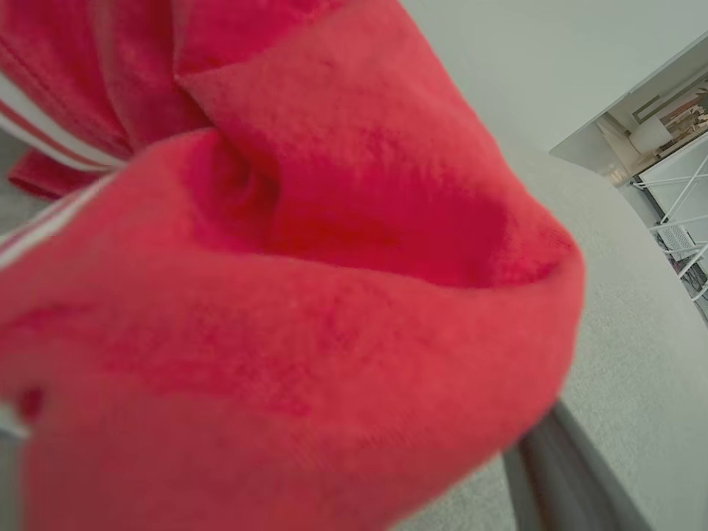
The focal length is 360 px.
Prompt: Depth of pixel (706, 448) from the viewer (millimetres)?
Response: about 345 mm

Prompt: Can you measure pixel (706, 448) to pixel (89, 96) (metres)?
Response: about 0.564 m

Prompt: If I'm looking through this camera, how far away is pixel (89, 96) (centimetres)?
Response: about 9.2 cm

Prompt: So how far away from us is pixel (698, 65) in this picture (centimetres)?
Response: about 316.6 cm

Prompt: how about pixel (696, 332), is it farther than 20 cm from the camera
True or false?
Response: true

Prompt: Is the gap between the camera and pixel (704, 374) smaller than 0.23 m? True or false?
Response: false

